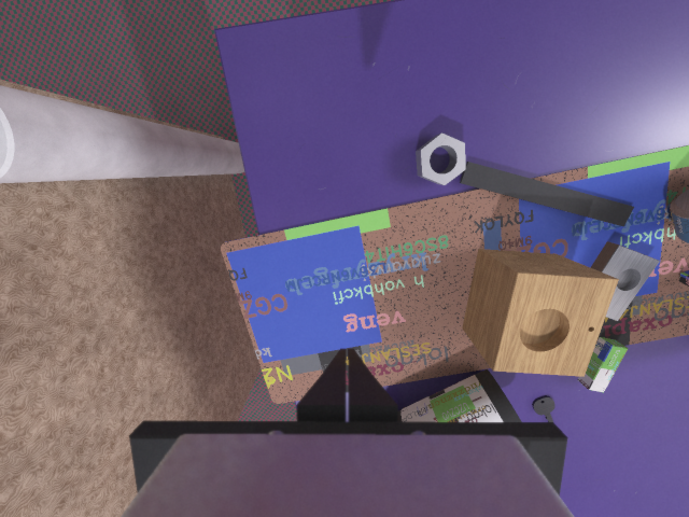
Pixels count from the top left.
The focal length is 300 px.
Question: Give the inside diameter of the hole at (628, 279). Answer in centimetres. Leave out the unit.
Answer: 2.3

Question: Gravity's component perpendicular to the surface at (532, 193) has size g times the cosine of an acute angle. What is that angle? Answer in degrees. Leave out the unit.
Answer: 0

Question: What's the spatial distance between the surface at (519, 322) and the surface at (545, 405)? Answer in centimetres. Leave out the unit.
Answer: 19.4

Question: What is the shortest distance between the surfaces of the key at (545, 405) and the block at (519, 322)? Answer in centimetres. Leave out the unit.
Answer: 9.2

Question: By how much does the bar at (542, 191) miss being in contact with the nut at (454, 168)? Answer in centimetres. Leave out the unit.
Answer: 0.5

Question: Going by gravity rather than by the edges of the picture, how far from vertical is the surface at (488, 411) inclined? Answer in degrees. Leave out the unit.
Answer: 47

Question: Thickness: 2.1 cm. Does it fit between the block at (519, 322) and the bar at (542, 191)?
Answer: yep

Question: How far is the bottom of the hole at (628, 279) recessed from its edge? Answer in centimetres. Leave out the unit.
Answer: 0.8

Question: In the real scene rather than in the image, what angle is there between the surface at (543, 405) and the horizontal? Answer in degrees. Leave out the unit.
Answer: 1

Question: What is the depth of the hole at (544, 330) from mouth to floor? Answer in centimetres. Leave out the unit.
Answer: 1.2

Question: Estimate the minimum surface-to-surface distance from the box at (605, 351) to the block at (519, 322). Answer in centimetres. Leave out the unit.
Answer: 7.2

